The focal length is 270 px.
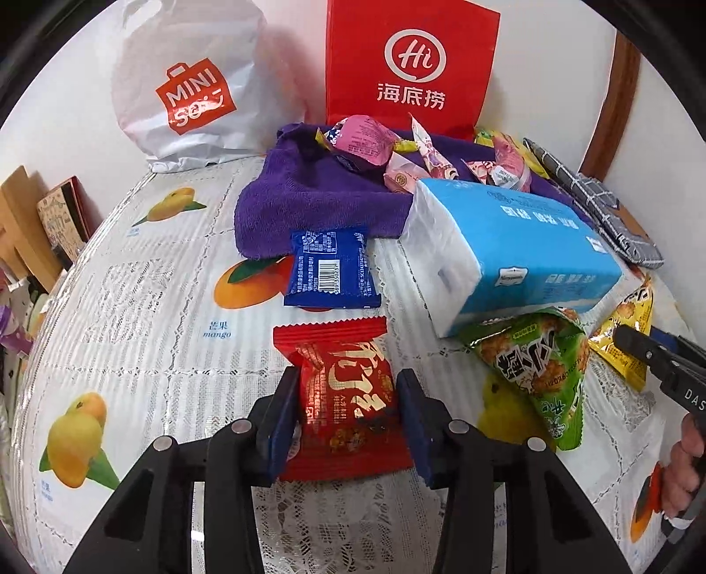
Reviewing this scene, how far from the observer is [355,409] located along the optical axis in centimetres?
9.2

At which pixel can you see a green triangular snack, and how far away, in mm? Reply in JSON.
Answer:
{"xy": [541, 367], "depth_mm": 101}

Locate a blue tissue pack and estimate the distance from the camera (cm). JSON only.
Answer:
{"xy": [508, 252], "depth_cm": 10.8}

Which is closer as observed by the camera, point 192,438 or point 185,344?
point 192,438

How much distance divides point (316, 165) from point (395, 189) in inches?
4.40

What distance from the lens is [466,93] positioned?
26.6 centimetres

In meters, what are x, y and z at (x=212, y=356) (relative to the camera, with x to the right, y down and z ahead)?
(-0.071, 0.026, 0.129)

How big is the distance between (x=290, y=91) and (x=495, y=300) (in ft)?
1.128

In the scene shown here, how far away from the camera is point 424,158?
0.753ft

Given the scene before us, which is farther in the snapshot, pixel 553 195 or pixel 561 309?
pixel 553 195

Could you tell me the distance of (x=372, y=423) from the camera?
0.299 feet

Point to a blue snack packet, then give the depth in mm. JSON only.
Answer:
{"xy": [331, 274], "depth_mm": 151}

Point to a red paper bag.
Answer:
[411, 66]

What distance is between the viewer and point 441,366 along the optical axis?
0.134 metres

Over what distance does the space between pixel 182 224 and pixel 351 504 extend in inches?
9.64

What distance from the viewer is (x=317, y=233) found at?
169 mm

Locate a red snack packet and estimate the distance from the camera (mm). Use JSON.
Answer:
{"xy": [340, 398], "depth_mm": 94}

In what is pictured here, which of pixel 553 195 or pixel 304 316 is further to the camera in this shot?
pixel 553 195

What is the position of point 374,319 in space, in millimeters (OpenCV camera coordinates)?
(12, 5, 122)

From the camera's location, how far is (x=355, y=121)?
0.222m

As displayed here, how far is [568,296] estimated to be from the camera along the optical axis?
0.427ft

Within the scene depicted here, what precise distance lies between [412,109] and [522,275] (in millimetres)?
318

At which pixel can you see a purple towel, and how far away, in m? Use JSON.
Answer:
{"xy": [309, 194], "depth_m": 0.163}
